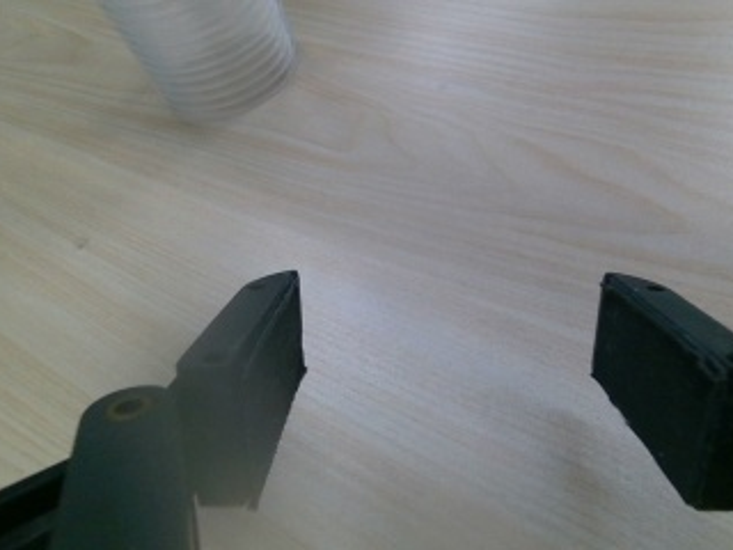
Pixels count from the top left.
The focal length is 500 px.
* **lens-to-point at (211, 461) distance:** 7.3 centimeters
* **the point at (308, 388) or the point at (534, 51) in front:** the point at (308, 388)
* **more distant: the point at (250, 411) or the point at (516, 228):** the point at (516, 228)
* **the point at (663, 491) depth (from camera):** 11.4 centimeters
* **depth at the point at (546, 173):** 17.4 centimeters
